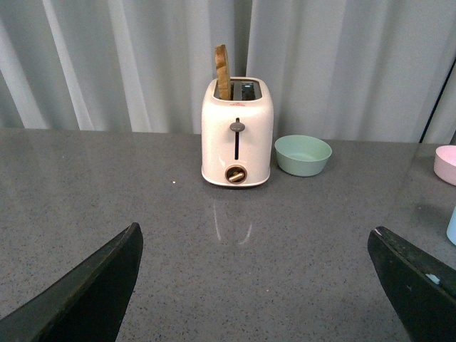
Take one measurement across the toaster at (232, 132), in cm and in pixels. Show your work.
True size ≈ 12.3 cm
Endpoints: (201, 132), (272, 132)
Apparent size = 272 − 201 = 71 px
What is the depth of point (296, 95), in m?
0.71
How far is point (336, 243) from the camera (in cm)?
43.2
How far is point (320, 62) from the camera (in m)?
0.65
